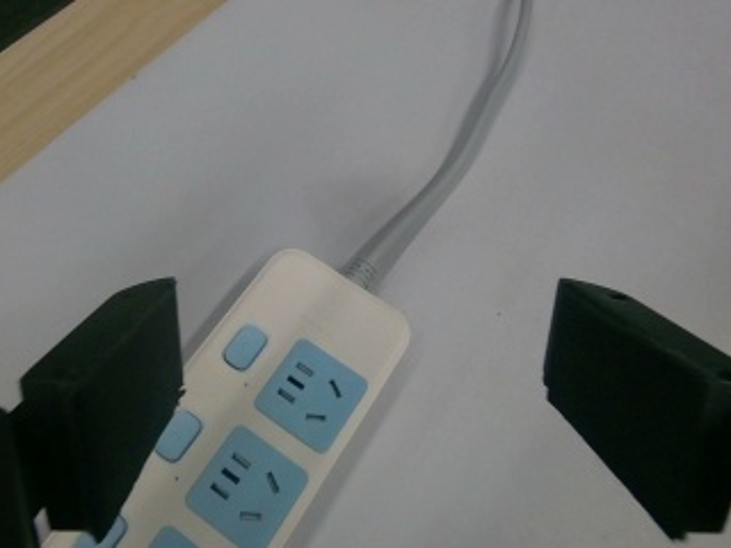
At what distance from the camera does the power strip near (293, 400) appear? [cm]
Close to 19.3 cm.
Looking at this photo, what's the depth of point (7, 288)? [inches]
8.7 in or so.
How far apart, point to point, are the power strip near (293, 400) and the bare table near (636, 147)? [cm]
Looks like 25.2 cm.
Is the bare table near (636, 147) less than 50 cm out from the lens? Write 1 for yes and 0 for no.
1
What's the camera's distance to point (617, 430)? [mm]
About 83 mm.
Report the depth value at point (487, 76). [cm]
The camera is 31.3 cm from point (487, 76).
